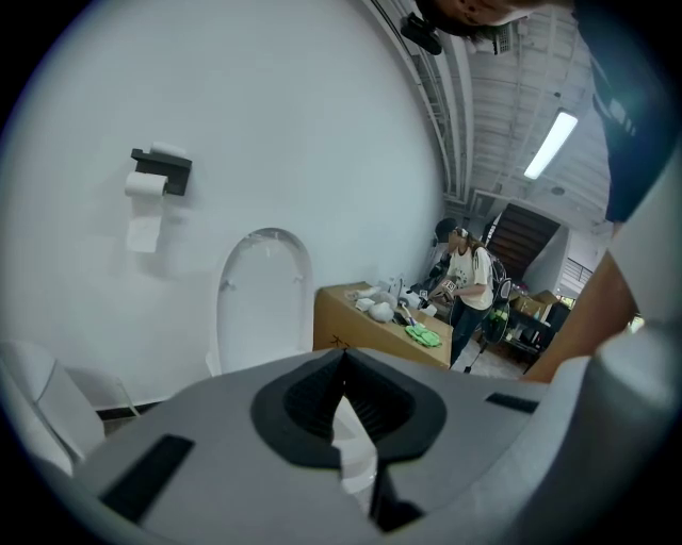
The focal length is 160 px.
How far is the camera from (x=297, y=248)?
0.54 m

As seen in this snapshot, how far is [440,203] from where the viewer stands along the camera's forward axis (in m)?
2.71

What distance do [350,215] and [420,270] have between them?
2.78 m

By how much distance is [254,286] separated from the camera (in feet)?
1.46

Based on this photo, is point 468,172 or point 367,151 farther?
point 468,172

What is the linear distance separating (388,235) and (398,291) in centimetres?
54.2

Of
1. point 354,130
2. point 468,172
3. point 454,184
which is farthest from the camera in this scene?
point 454,184

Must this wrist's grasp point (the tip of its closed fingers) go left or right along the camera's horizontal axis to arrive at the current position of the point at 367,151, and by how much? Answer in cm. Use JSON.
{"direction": "right", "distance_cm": 15.2}

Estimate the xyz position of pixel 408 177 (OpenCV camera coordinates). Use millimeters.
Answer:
(651, -902, 1348)

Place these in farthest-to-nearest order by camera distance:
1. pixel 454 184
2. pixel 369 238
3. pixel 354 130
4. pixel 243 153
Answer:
pixel 454 184
pixel 369 238
pixel 354 130
pixel 243 153

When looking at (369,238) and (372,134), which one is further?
(369,238)

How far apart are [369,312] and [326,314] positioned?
25.3cm

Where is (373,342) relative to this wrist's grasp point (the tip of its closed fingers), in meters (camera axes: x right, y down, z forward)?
(0.153, 0.294, 0.630)

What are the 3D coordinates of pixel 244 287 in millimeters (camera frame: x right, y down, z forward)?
(-273, 48, 419)

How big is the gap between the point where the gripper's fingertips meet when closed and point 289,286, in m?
0.49

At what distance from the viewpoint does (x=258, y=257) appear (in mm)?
441

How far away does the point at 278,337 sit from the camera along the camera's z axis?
55.3cm

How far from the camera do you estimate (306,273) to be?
0.59 meters

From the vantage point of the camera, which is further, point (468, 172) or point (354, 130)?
point (468, 172)

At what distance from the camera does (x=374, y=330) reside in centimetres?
74.0

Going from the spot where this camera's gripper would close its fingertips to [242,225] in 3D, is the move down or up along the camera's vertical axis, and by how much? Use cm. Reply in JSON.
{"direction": "up", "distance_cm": 22.0}

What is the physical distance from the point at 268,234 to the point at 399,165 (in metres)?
1.25

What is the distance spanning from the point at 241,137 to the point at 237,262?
0.41 metres

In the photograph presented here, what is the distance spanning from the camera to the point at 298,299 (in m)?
0.61

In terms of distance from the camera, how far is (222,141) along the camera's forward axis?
0.35 metres

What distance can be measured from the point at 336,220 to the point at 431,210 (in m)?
2.17

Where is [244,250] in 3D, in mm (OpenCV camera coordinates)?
(-262, -56, 400)
